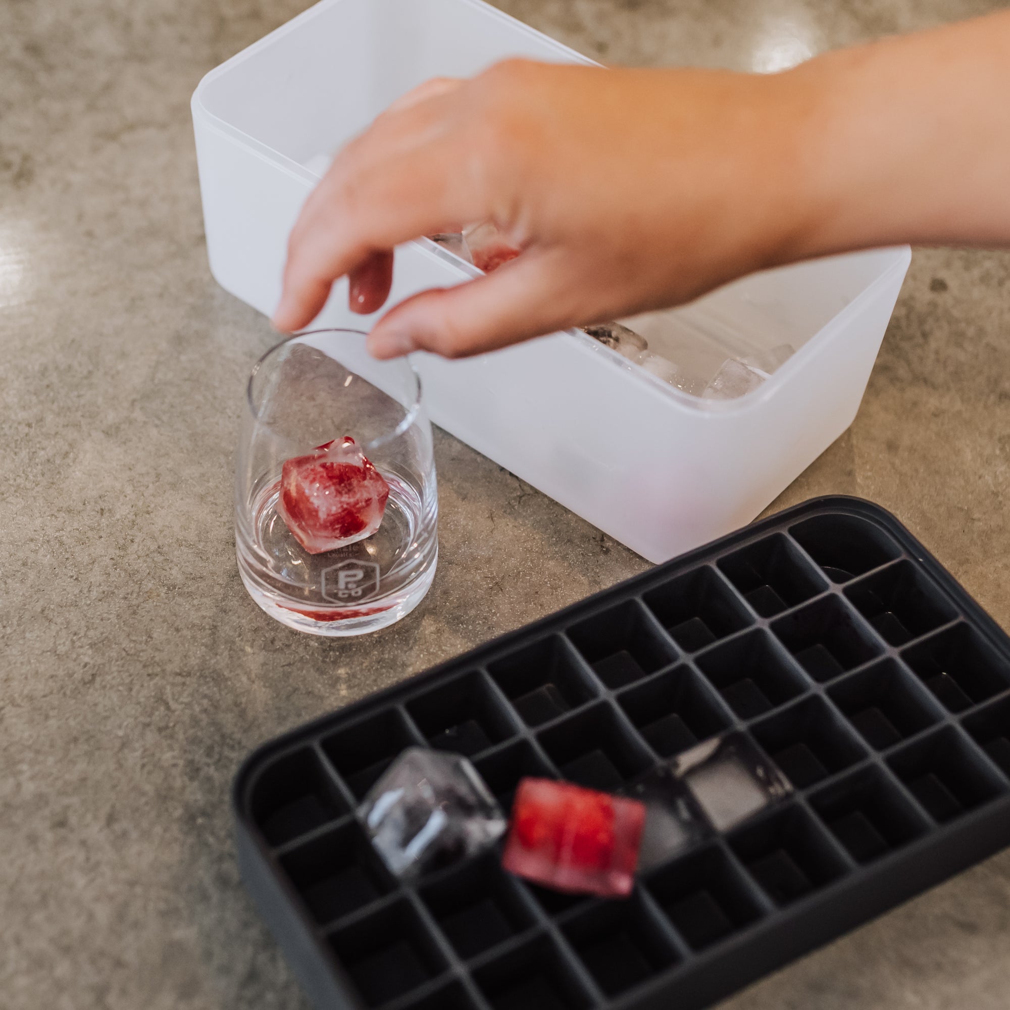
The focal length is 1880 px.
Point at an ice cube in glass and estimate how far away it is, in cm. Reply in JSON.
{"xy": [331, 496], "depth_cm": 62.9}
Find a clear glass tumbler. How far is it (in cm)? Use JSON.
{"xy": [302, 423], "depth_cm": 67.4}
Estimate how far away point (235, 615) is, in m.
0.648
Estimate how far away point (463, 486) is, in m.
0.698
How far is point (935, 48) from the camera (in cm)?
55.4
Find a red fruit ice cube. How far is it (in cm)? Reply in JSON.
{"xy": [573, 838], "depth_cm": 54.1}
